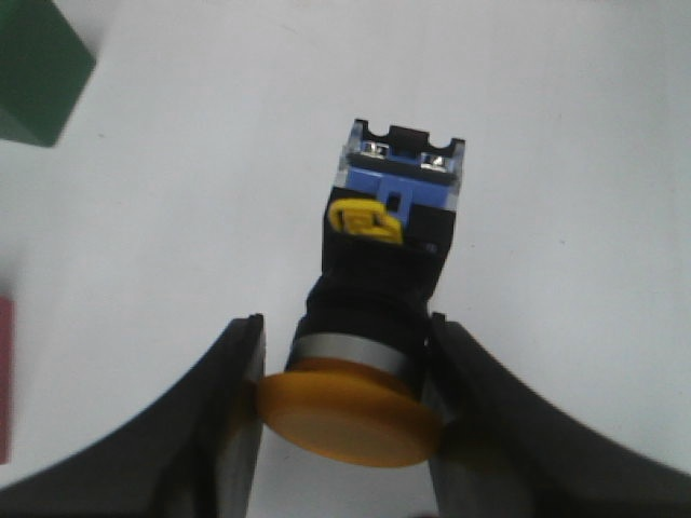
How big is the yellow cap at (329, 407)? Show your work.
Actual span ≈ 3.6 cm
Edge pixels: (258, 392), (439, 432)
Span in pixels = √((439 - 258)² + (432 - 392)²) = 185 px
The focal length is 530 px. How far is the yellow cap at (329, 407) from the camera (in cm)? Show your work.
Depth = focal length · actual span / span in pixels = 530 · 3.6 / 185 = 10.3 cm
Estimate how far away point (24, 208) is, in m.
0.222
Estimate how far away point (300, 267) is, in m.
0.203
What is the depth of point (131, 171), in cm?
22.5
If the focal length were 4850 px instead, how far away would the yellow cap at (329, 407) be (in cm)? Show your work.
Depth = focal length · actual span / span in pixels = 4850 · 3.6 / 185 = 94.4 cm
